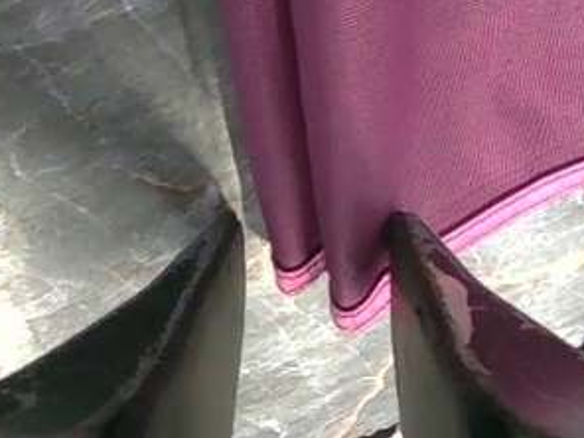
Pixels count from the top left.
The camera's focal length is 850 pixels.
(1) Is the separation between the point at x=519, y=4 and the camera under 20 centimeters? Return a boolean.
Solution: true
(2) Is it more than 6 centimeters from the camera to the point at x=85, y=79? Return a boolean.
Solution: true
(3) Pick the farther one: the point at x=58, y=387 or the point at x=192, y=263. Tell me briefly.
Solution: It's the point at x=192, y=263.
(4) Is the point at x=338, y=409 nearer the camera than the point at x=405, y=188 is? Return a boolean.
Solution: false
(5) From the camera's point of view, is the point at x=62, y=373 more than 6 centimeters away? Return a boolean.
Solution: true
